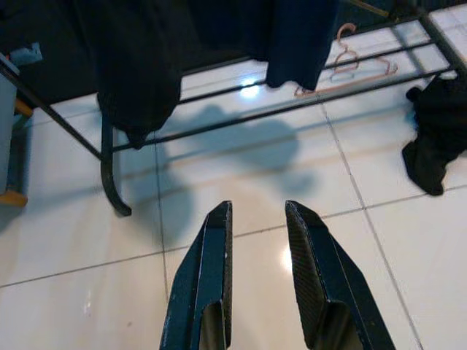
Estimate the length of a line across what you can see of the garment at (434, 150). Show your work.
Actual size ≈ 32.0 cm
Opposite edges: (434, 79), (434, 195)
Size in the image = 195 - 79 = 116 px
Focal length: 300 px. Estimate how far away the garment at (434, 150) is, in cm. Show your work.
Distance from the camera = focal length × actual size / size in the image = 300 × 32.0 / 116 = 82.8 cm
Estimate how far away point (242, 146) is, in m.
0.929
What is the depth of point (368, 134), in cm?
88.0
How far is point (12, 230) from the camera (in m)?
0.914
